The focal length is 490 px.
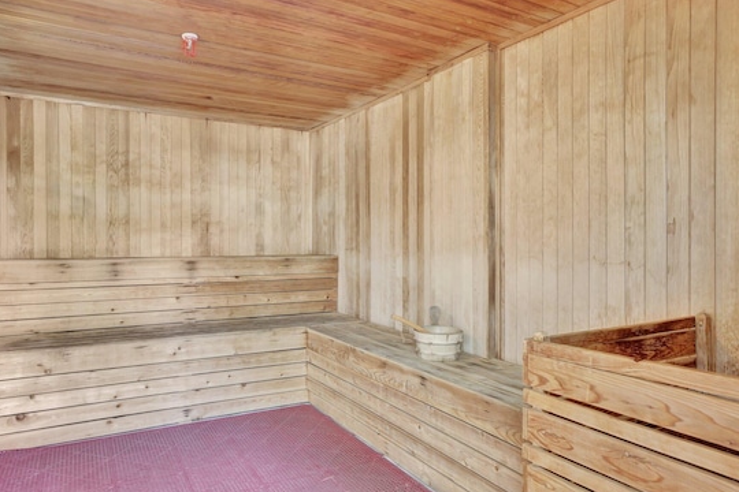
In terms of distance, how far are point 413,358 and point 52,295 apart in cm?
246

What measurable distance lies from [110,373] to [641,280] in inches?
116

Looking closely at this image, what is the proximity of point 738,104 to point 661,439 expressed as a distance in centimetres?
122

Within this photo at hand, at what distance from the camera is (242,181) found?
4.42 m

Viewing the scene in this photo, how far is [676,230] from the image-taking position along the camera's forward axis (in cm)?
194

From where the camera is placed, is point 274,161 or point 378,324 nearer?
point 378,324

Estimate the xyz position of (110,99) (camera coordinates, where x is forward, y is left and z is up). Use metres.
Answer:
(3.55, 1.92, 1.09)

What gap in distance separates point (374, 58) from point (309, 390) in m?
2.33

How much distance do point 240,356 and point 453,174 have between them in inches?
74.8

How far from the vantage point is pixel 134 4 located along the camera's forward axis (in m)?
2.10

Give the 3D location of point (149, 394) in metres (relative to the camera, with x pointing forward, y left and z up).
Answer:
(3.12, 1.42, -0.96)

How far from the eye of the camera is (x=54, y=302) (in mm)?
3249

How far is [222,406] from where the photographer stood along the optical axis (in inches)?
132

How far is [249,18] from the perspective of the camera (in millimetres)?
2285

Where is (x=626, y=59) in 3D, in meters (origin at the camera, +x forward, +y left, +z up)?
(2.11, -1.07, 0.78)

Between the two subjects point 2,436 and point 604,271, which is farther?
point 2,436

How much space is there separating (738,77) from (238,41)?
2169 mm

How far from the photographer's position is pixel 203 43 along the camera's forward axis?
2.56 m

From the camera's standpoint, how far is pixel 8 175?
3.47 m

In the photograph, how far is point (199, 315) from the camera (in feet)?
12.3

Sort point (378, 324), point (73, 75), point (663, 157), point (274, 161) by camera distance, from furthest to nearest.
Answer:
1. point (274, 161)
2. point (378, 324)
3. point (73, 75)
4. point (663, 157)

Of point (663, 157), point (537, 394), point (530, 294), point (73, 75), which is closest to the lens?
point (537, 394)

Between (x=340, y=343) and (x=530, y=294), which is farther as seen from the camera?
(x=340, y=343)
